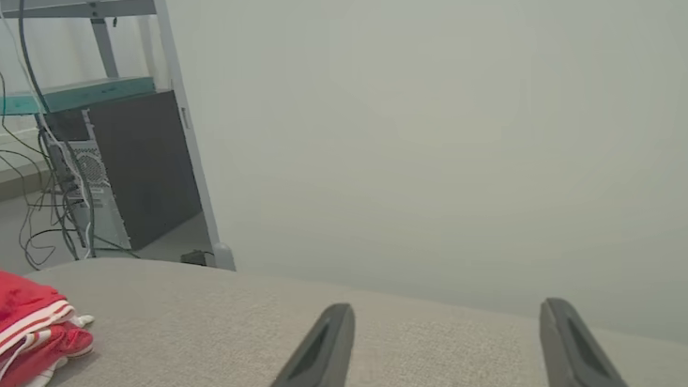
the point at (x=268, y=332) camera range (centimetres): 42.0
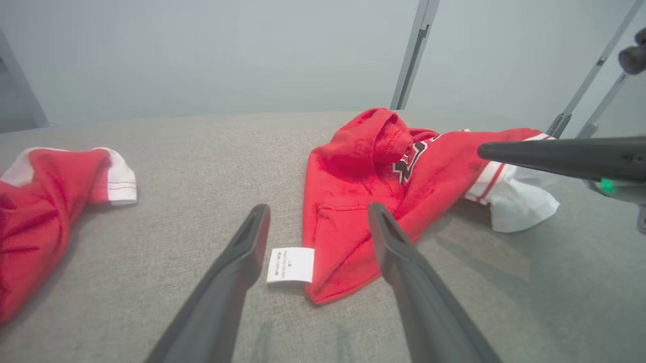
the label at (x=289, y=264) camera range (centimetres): 17.3
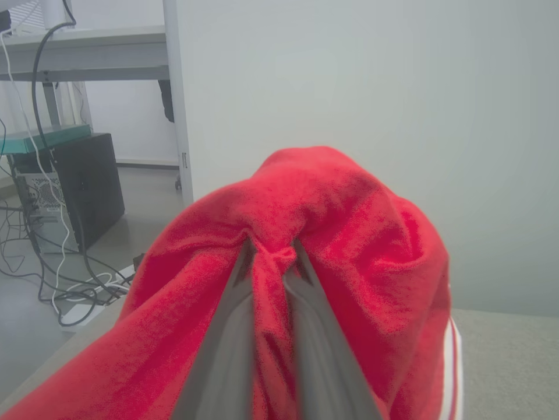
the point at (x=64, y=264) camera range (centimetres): 112.9
